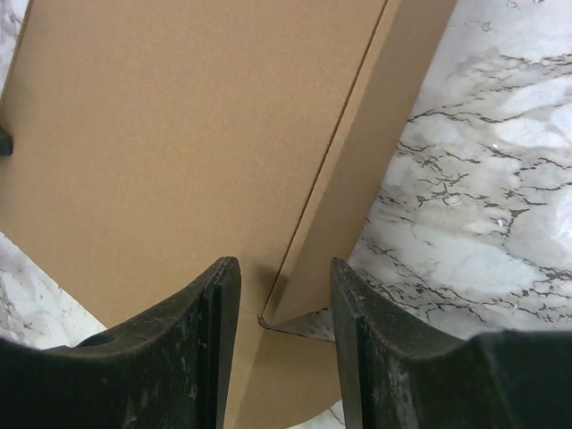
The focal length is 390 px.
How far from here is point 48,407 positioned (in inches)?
1.68

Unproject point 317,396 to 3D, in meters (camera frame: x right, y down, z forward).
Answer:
(0.016, 0.091, 0.192)

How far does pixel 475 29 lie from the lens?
183 millimetres

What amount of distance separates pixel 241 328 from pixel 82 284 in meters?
0.116

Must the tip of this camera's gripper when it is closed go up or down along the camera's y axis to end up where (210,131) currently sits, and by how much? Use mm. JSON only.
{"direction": "up", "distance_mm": 57}

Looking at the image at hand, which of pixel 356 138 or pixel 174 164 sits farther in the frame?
pixel 174 164

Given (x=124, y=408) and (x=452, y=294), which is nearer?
(x=124, y=408)

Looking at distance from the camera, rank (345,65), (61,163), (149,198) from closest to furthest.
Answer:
(345,65), (149,198), (61,163)

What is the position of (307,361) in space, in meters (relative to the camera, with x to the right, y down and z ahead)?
(0.010, 0.069, 0.180)

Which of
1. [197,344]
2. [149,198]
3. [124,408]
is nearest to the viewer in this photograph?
[124,408]

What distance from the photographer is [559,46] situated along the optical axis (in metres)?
0.165

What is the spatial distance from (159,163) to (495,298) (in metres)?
0.170

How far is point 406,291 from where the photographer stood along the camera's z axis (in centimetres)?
18.9

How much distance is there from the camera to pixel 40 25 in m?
0.257

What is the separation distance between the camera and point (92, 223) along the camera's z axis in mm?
220

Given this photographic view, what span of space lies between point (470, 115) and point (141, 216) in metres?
0.169

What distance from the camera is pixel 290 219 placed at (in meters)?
0.154

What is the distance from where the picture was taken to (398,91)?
0.168 m

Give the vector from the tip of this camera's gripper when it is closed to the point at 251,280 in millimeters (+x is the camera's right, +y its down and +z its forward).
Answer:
(-13, 8, 13)

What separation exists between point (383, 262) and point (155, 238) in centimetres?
11.5

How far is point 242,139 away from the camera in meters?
0.167

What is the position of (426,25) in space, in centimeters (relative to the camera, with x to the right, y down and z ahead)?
(6.2, -8.3, 16.7)

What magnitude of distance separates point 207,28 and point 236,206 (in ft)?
0.277

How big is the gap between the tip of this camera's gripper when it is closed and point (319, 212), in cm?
2.5

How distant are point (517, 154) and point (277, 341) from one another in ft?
0.443

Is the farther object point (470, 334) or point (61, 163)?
point (61, 163)

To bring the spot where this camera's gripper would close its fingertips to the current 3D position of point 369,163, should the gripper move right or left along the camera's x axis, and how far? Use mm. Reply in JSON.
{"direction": "right", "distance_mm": 38}
